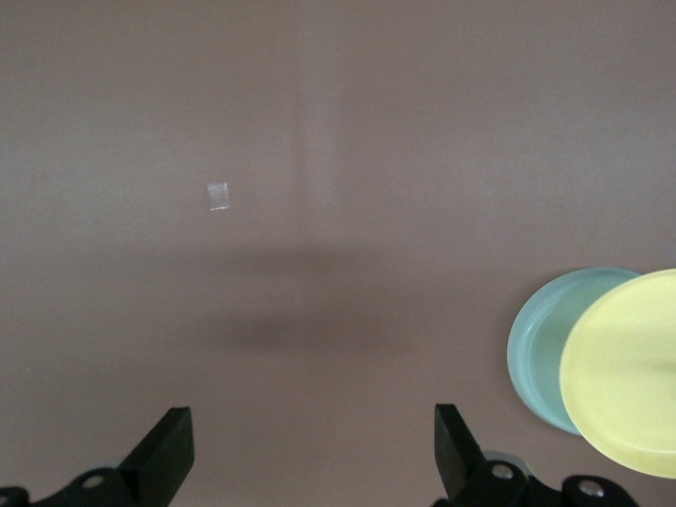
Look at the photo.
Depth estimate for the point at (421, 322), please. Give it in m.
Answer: 0.446 metres
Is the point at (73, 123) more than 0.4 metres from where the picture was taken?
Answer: yes
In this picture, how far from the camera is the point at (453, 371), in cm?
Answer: 44.8 centimetres
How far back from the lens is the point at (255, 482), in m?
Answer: 0.499 metres
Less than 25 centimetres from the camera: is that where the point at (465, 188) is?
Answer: no
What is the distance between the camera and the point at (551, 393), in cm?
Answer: 41.0 centimetres
